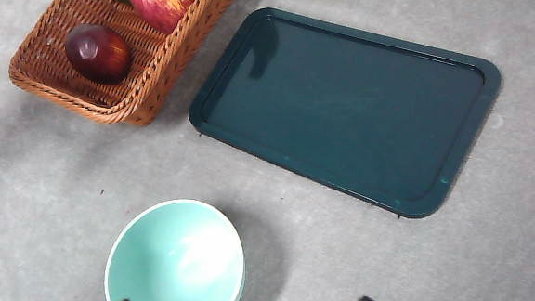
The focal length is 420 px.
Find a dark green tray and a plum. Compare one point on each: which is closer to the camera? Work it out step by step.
Dark green tray: at (345, 105), depth: about 40.3 cm
Plum: at (99, 53), depth: about 45.2 cm
Depths: 40.3 < 45.2
Closer: dark green tray
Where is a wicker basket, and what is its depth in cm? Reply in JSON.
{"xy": [140, 87], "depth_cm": 40.5}
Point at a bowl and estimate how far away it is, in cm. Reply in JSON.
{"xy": [175, 271], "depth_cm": 39.1}
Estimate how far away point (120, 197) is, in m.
0.443
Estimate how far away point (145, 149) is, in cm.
45.6
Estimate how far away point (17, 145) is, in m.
0.512
